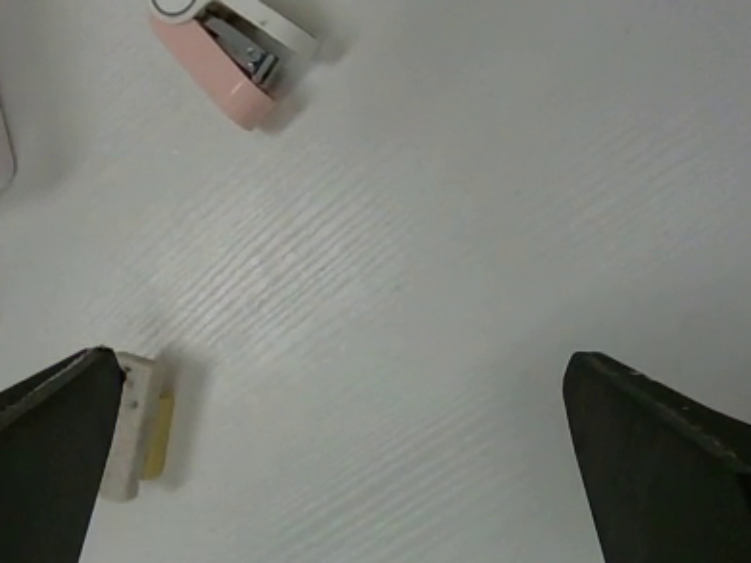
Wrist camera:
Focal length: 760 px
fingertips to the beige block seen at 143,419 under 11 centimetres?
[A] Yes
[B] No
B
